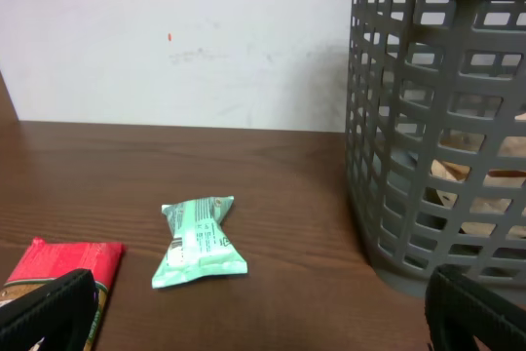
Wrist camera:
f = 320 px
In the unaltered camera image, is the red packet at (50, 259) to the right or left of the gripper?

Left.

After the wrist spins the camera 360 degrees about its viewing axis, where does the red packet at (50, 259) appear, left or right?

Left.

